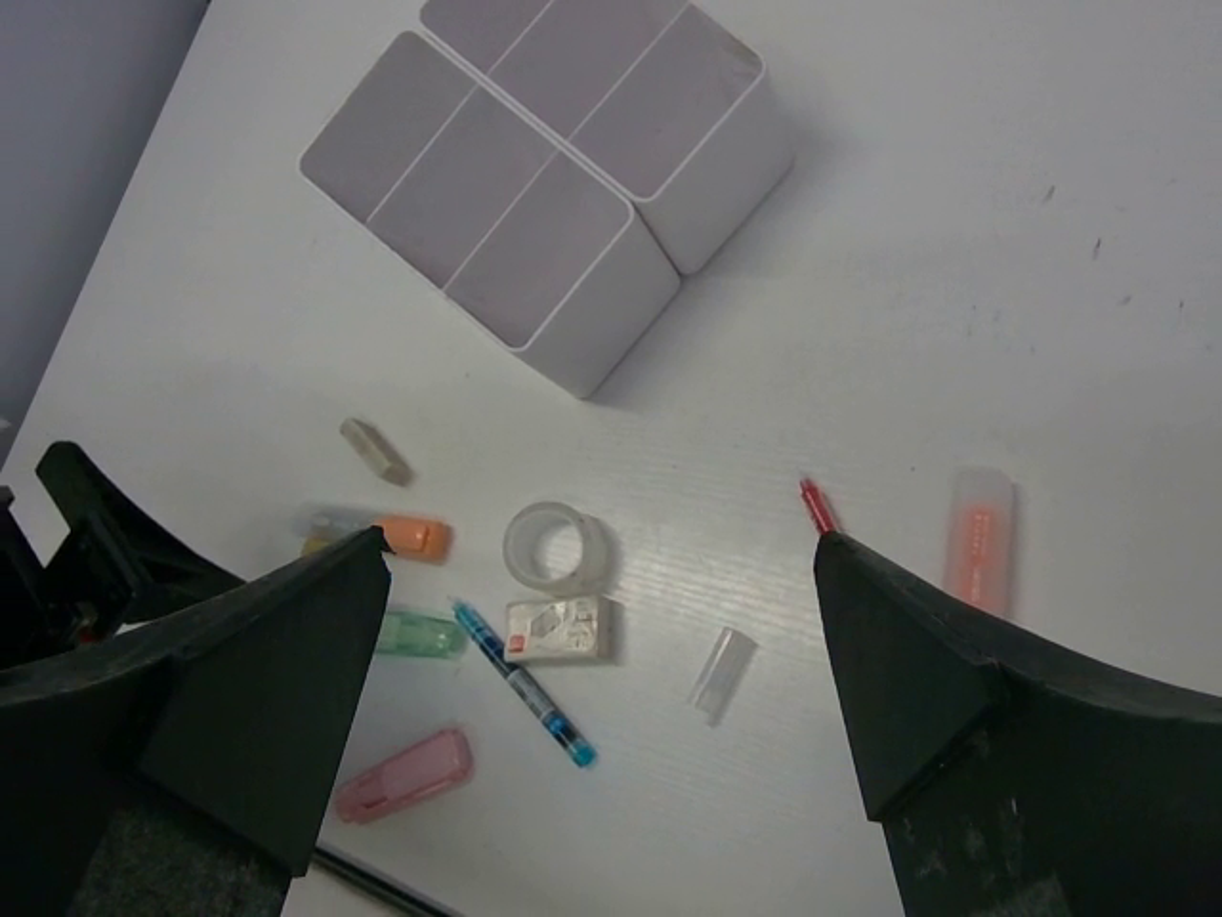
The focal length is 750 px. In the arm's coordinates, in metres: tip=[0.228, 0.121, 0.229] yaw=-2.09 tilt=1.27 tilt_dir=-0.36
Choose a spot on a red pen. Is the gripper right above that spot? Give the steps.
Red pen: at (816, 501)
Where the gripper would land: (830, 653)
Offset right in the picture ≈ 0.000 m
Offset up in the picture ≈ 0.068 m
Picture right, in the arm's axes = (cos(yaw), sin(yaw)) = (cos(-2.09), sin(-2.09)) = (-0.496, -0.868)
Picture up, in the arm's axes = (-sin(yaw), cos(yaw)) = (0.868, -0.496)
Move = offset right × picture right + offset up × picture up = 0.000 × (-0.496, -0.868) + 0.068 × (0.868, -0.496) = (0.059, -0.034) m
New position = tip + move = (0.228, 0.121) + (0.059, -0.034) = (0.287, 0.087) m
Distance to move = √(0.059² + (-0.034)²) = 0.068 m
Lined up (within 0.02 m)? 0.068 ≥ 0.02, so no
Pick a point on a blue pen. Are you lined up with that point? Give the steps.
Blue pen: at (485, 639)
Where the gripper would land: (830, 653)
Offset right in the picture ≈ -0.179 m
Offset up in the picture ≈ 0.013 m
Picture right, in the arm's axes = (cos(yaw), sin(yaw)) = (cos(-2.09), sin(-2.09)) = (-0.496, -0.868)
Picture up, in the arm's axes = (-sin(yaw), cos(yaw)) = (0.868, -0.496)
Move = offset right × picture right + offset up × picture up = -0.179 × (-0.496, -0.868) + 0.013 × (0.868, -0.496) = (0.100, 0.149) m
New position = tip + move = (0.228, 0.121) + (0.100, 0.149) = (0.328, 0.270) m
Distance to move = √(0.100² + 0.149²) = 0.179 m
Lined up (within 0.02 m)? 0.179 ≥ 0.02, so no
